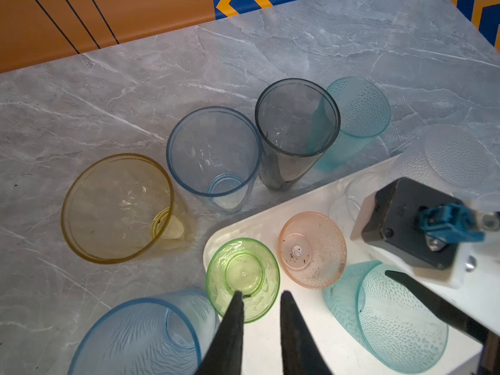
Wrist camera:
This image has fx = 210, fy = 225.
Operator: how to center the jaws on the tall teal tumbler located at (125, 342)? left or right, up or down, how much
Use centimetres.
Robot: left: 12.0 / down: 11.4
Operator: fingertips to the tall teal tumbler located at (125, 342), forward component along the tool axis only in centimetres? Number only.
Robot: 4.7
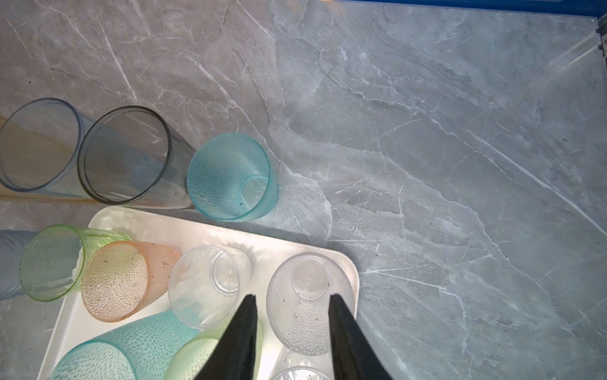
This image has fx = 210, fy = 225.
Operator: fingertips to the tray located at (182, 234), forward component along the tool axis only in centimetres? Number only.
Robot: 17.9
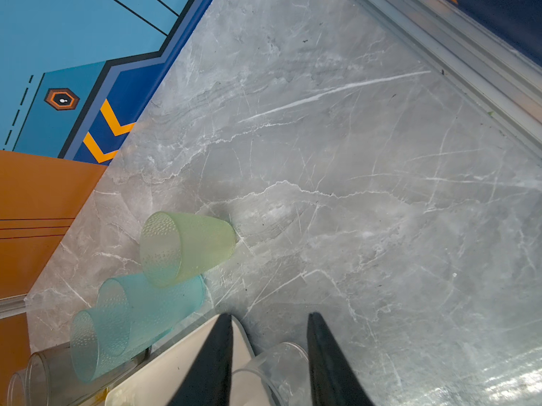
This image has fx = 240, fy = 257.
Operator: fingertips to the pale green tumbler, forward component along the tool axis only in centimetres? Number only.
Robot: 14.1
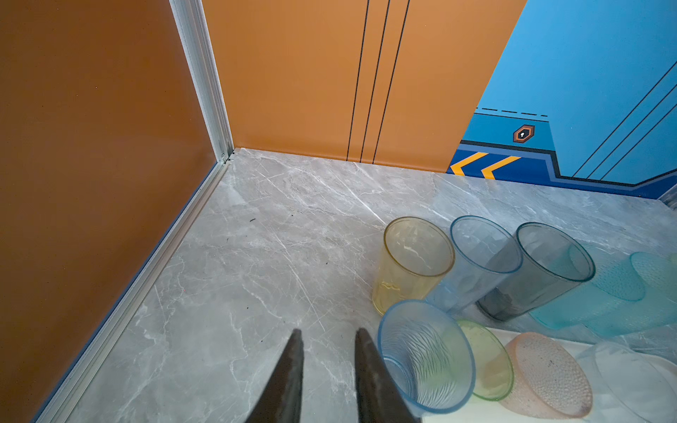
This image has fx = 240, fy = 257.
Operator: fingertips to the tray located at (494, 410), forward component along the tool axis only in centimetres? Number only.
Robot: 9.2
